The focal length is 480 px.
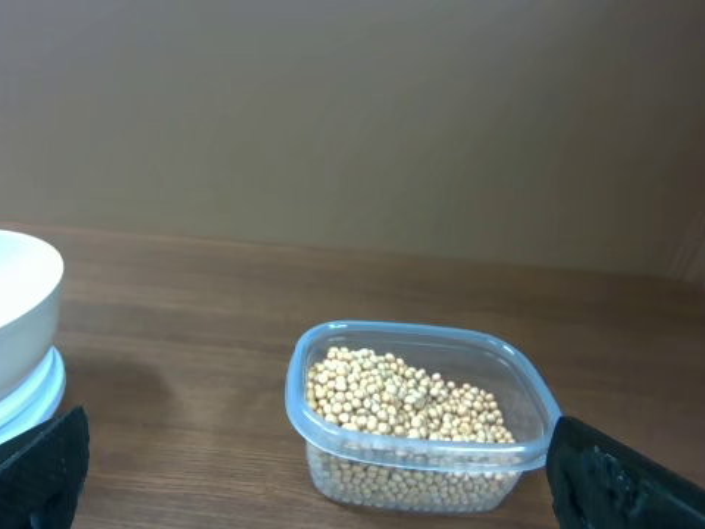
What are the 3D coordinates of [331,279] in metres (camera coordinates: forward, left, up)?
(0.560, 0.026, -0.018)

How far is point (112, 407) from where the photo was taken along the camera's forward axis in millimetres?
336

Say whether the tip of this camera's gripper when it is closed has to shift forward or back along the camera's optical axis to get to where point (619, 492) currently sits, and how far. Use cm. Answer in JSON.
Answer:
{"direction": "back", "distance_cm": 1.8}

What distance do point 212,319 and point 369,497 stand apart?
0.796 feet

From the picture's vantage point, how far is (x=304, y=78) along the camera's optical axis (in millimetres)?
547

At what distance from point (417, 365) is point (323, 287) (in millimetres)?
212

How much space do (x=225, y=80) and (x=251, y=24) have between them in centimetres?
6.8

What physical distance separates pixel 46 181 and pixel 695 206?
2.764ft

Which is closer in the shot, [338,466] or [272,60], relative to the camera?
[338,466]

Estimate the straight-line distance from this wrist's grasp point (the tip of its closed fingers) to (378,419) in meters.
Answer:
0.191

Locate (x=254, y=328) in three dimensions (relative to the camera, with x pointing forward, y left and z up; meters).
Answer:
(0.452, 0.094, -0.061)

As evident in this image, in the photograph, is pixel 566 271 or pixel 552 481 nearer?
pixel 552 481

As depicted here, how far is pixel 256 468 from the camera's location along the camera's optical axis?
30.7 centimetres

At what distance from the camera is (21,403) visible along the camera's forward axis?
283 mm

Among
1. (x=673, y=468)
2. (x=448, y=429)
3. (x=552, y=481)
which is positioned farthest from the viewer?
(x=673, y=468)

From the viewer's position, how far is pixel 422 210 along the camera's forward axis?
63.0 cm

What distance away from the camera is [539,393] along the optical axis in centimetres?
30.2

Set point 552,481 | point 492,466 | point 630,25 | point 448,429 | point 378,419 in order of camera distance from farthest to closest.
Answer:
point 630,25 > point 448,429 > point 378,419 > point 492,466 > point 552,481

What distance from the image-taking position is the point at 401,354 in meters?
0.351

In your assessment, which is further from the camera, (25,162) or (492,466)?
(25,162)

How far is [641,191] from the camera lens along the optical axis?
0.636 metres

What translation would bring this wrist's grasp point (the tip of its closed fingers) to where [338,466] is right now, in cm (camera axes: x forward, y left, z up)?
(17.3, 0.1, -7.9)

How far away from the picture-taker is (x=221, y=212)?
61.2cm

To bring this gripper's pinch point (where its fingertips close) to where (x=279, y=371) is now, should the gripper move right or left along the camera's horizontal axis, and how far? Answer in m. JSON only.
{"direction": "left", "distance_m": 0.055}

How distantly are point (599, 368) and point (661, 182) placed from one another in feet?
1.010

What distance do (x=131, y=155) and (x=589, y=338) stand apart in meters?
0.566

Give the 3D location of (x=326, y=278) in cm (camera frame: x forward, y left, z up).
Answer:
(56.3, 3.1, -1.6)
